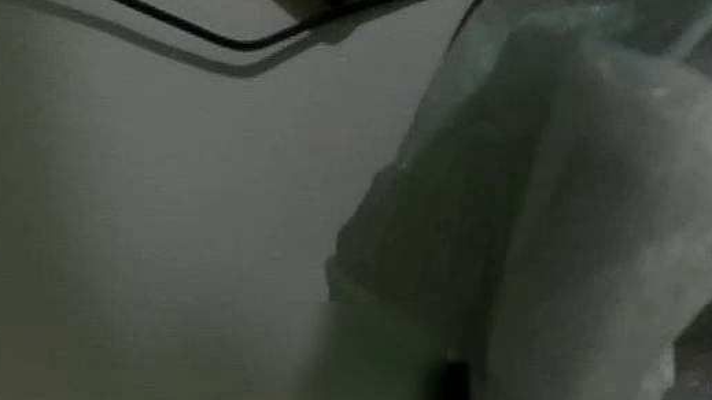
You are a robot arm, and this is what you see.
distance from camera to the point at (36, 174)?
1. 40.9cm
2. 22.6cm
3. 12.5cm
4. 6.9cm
1
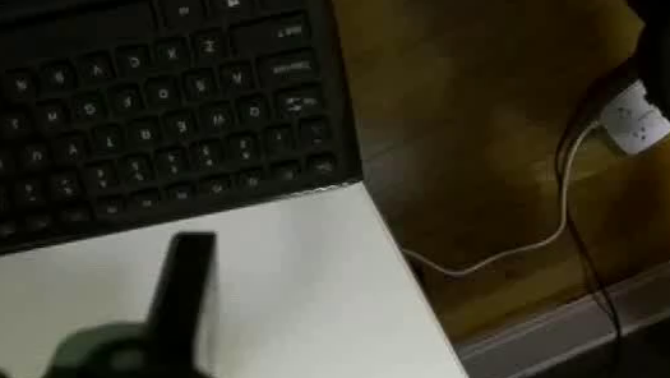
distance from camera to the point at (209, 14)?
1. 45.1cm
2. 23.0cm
1
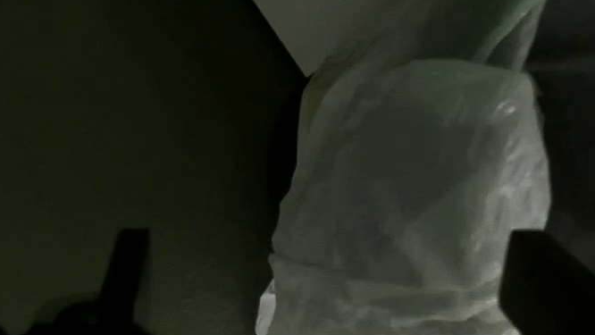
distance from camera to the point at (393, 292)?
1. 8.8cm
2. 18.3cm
2
